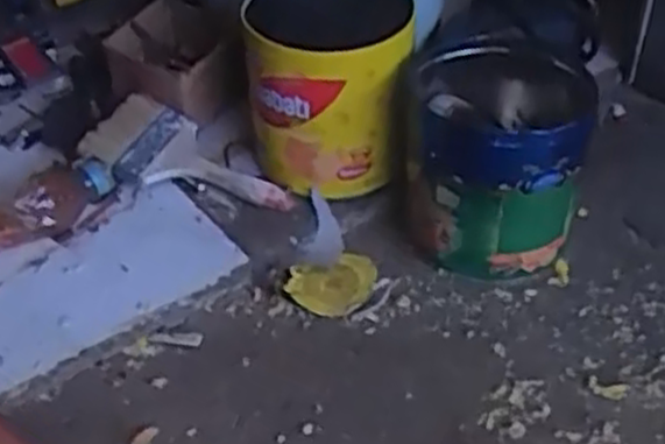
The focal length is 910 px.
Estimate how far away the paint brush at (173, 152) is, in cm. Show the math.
Opposite edges: (116, 108), (289, 210)
Real span parallel to the image plane ≈ 18.6 cm
Span in the image = √((289 − 116)² + (210 − 108)²) = 201 px
Distance = focal length × real span ÷ span in the image = 910 × 18.6 ÷ 201 = 84.2 cm
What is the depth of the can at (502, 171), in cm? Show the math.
Opposite edges: (500, 34), (500, 278)
Real span parallel to the image plane ≈ 21.3 cm
Span in the image = 278 − 34 = 244 px
Distance = focal length × real span ÷ span in the image = 910 × 21.3 ÷ 244 = 79.4 cm
